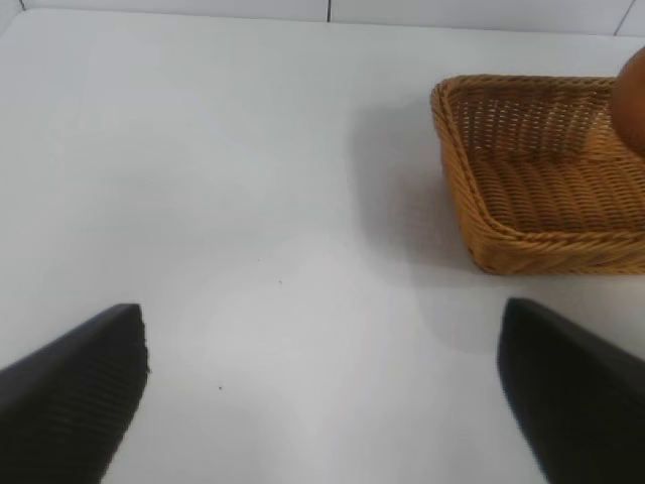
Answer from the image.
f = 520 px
- Could you tell me how far apart the surface at (374, 451) and the surface at (294, 351) really are?
A. 0.307m
B. 0.165m
C. 0.568m
D. 0.089m
- D. 0.089m
- At what distance from the camera does the surface at (599, 48) appear?
A. 2.890m
B. 1.406m
C. 0.684m
- C. 0.684m
- The surface at (599, 48) to the surface at (260, 400), how far?
A. 0.302m
B. 0.623m
C. 1.283m
- B. 0.623m
- how far away is the surface at (29, 202) from the camera in this shot
A. 0.310m
B. 0.462m
C. 0.140m
D. 0.209m
- B. 0.462m
- Would you say the surface at (565, 88) lies more than 0.2m from where the camera is?
A. No
B. Yes
- B. Yes
